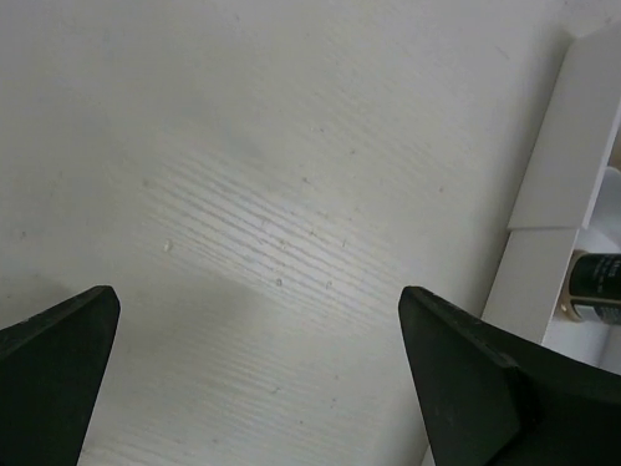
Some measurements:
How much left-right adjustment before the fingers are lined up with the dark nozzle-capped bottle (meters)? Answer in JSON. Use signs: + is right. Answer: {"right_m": 0.174}
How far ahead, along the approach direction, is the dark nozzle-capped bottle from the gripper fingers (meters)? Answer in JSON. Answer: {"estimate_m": 0.049}
